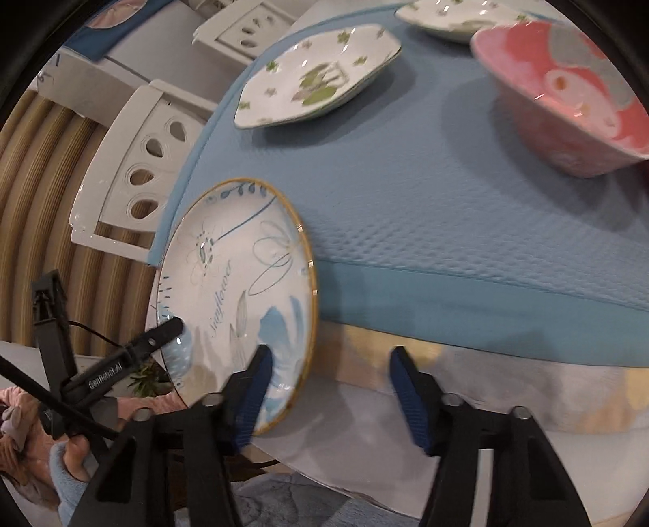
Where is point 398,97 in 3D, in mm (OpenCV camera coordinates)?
(59, -158, 157)

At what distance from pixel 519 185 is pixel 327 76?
222mm

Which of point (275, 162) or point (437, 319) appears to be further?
point (275, 162)

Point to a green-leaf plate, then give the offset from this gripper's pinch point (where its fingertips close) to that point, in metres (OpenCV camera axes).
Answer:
(316,77), offset (-0.012, -0.270, 0.075)

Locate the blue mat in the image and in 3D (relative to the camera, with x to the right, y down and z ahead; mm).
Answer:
(446, 194), at (70, -55, 128)

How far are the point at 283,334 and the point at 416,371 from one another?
3.36 inches

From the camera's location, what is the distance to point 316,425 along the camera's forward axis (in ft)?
0.487

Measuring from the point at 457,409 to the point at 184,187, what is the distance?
353 mm

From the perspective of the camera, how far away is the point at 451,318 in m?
0.118

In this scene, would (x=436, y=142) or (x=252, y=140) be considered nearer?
(x=436, y=142)

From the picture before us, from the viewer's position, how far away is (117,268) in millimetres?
1089

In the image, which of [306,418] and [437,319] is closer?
[437,319]

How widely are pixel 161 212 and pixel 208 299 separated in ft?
0.926

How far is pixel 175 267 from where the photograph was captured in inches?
8.35

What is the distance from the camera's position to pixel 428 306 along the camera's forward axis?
0.409 ft

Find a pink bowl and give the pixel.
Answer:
(568, 93)

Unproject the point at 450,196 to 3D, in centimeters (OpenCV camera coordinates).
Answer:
(7.3, -5.4, 12.7)

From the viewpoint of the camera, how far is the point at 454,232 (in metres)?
0.123

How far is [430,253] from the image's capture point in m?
0.128

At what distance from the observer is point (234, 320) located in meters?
0.176
